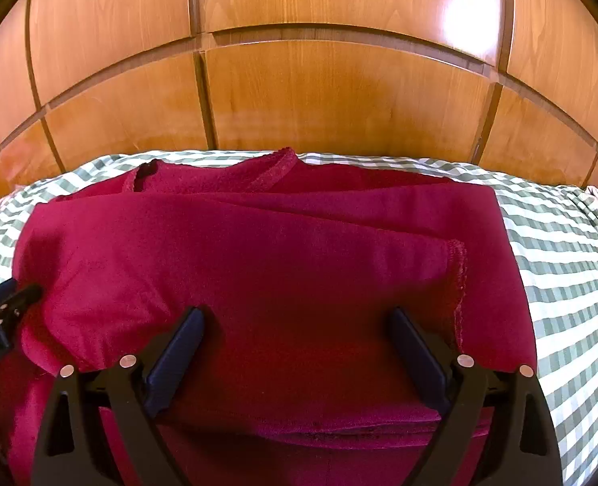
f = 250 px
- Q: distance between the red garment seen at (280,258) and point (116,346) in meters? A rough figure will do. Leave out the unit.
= 0.10
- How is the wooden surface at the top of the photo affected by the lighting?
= It shows a bright, glossy reflection.
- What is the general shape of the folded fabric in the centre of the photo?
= The folded fabric is roughly rectangular.
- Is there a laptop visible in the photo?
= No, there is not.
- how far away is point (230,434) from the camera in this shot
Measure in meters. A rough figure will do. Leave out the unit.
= 0.07
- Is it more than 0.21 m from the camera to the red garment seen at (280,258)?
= No
